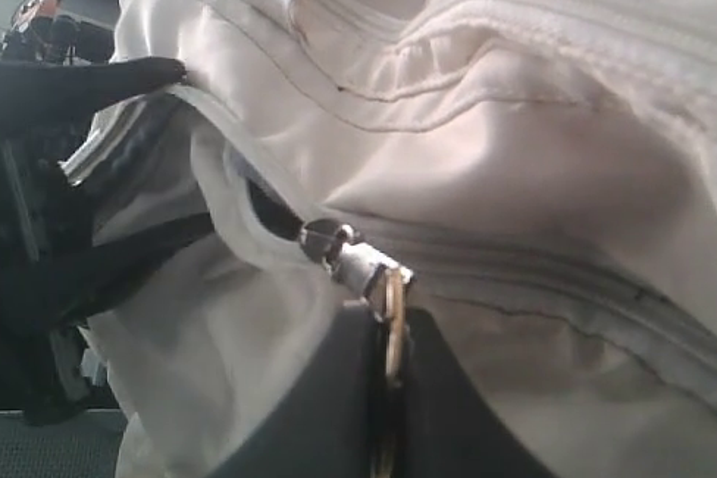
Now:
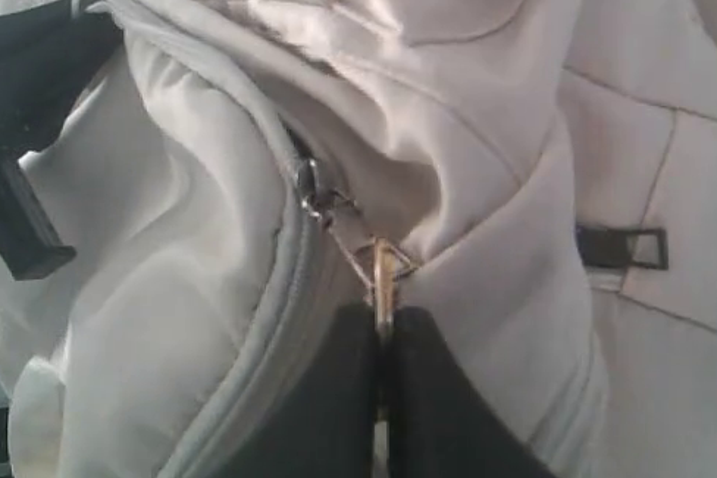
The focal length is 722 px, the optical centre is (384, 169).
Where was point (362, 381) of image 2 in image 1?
on the gripper
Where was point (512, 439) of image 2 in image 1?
on the gripper
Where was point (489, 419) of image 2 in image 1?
on the gripper
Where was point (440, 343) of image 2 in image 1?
on the gripper
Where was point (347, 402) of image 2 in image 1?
on the gripper
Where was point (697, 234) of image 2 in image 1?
out of view
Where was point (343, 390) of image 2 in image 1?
on the gripper
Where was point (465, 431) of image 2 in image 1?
on the gripper
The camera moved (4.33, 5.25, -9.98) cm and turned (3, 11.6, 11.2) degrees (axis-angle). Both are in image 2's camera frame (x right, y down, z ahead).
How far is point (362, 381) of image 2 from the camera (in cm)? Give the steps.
In image 1: it moves with the camera, so can't triangulate
Depth ≈ 9.2 cm
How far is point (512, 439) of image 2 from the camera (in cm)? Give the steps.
In image 1: it moves with the camera, so can't triangulate
Depth ≈ 8.1 cm
